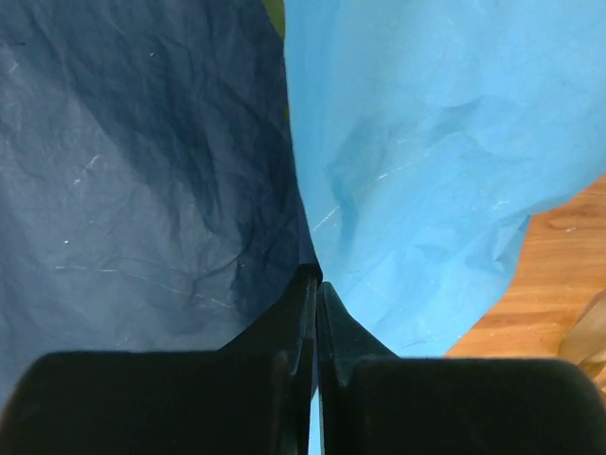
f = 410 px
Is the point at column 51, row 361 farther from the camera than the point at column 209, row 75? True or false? false
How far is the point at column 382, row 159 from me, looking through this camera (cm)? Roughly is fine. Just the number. 21
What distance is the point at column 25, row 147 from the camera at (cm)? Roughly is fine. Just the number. 16
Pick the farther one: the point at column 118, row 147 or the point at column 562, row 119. point at column 562, row 119
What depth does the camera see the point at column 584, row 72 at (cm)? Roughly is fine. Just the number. 21
